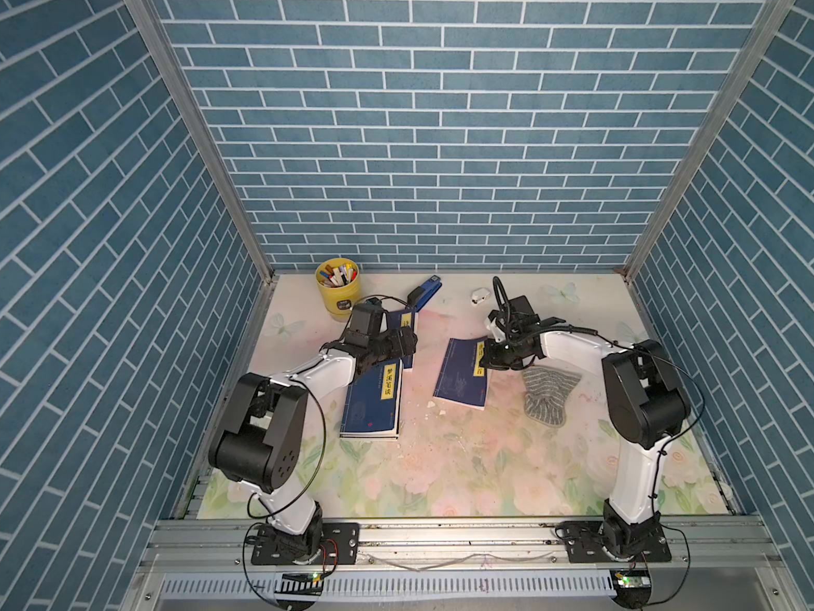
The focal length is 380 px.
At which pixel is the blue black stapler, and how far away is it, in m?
(419, 296), 1.122 m
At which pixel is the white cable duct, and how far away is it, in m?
(544, 583), 0.716 m
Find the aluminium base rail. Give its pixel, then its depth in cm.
(478, 546), 76.8 cm
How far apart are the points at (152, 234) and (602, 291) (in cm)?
118.7
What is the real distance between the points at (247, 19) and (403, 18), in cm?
30.5
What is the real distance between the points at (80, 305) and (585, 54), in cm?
103.4
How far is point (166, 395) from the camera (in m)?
0.80
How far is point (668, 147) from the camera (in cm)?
95.5
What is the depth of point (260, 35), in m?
0.77
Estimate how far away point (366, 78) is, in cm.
82.4
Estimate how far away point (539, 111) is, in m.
0.88
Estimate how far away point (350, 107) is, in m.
0.88
